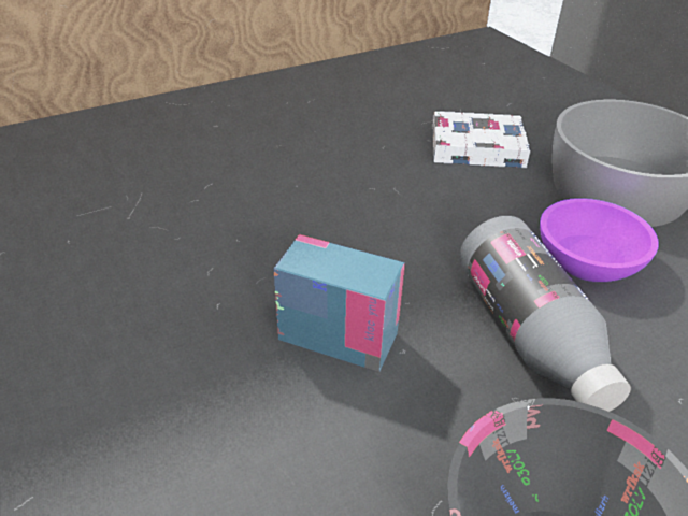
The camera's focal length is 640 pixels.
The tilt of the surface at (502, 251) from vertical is 60 degrees.
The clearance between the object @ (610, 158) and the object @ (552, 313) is 10 centimetres.
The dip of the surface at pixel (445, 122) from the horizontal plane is 0 degrees.
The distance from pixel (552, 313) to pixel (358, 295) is 12 centimetres.
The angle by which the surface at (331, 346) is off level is 90 degrees.
